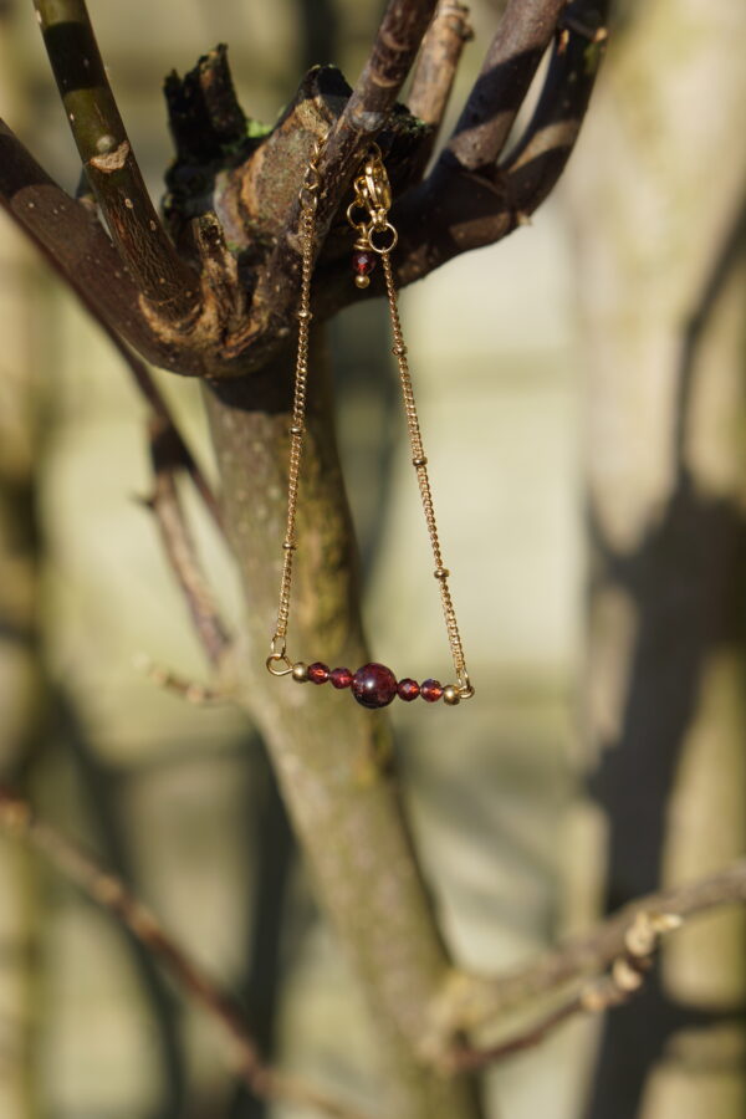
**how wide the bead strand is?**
The breadth of the bead strand is about 0.6 cm.

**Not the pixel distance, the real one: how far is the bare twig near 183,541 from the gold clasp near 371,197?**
Straight-line distance, the bare twig near 183,541 to the gold clasp near 371,197: 11.0 cm.

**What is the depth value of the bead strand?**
The z-distance from the camera to the bead strand is 22.9 cm.

